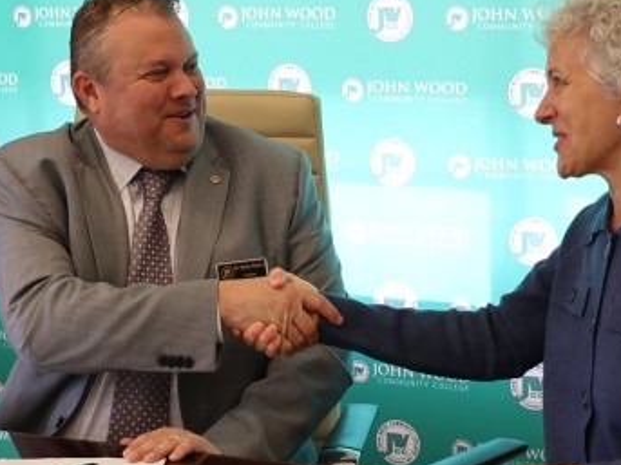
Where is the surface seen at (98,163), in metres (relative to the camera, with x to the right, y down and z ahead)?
(-0.40, -0.13, 2.65)

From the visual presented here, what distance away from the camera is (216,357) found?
239 cm

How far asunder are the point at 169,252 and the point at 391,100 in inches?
58.3

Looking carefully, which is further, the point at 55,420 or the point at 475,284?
the point at 475,284

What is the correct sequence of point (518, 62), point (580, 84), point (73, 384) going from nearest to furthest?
point (580, 84)
point (73, 384)
point (518, 62)

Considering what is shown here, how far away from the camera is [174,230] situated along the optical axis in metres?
2.62

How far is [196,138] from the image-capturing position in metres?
2.58

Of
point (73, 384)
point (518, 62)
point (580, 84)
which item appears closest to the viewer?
point (580, 84)

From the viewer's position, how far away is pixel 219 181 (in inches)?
103

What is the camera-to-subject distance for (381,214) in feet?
13.2

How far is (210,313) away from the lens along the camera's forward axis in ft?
7.79

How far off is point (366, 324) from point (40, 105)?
2238 mm

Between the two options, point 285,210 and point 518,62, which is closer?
point 285,210

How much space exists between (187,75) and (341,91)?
4.75 feet

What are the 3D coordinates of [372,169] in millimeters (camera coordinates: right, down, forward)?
(177, -182, 3993)

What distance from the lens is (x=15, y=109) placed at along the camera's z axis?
4416mm

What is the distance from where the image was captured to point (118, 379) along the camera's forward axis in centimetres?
255

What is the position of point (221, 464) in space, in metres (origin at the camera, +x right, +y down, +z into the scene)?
(-0.12, 0.33, 2.01)

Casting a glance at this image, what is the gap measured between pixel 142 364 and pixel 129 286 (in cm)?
14

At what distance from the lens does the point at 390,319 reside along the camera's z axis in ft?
7.96

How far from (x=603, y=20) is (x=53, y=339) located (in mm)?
1075

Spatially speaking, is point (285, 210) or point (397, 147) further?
point (397, 147)

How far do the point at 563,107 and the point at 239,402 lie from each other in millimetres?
838
